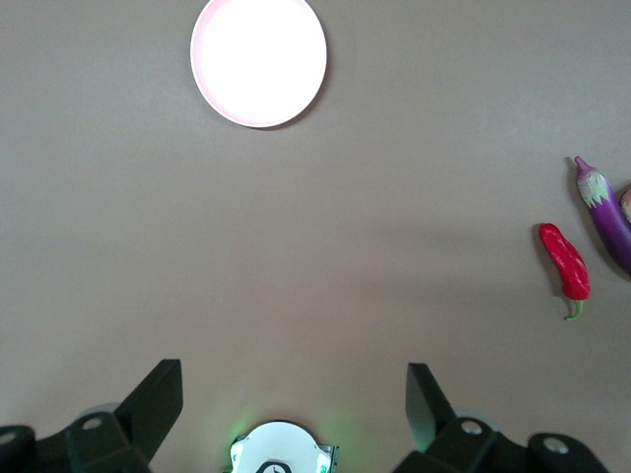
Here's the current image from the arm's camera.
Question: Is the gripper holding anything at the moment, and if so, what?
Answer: No, nothing

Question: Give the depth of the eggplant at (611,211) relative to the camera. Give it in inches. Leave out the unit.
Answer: 22.0

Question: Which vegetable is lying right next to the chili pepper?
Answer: The eggplant

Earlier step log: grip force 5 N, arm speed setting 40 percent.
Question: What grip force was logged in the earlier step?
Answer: The grip force logged in the earlier step was 5 N.

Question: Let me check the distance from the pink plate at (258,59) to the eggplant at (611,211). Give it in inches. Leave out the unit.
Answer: 22.3

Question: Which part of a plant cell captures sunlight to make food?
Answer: The chloroplast

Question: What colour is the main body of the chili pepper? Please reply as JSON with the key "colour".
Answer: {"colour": "red"}

